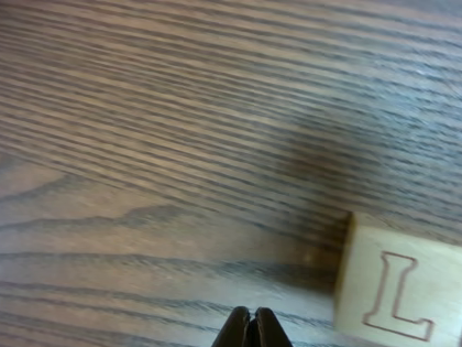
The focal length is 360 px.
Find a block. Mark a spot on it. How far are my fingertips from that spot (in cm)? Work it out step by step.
Where the fingertips would meet: pixel (250, 328), depth ≈ 9.5 cm
Block: pixel (409, 274), depth ≈ 8.9 cm
Ahead = object depth - fingertip depth = 8.9 - 9.5 = -0.6 cm
Right of the fingertips ≈ 4.0 cm
Down from the fingertips ≈ -1.5 cm
Total distance = √(ahead² + right² + down²) = √((-0.6)² + 4.0² + (-1.5)²) = 4.3 cm
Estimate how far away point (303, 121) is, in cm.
12.1
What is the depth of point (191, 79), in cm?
12.9
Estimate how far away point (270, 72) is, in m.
0.122
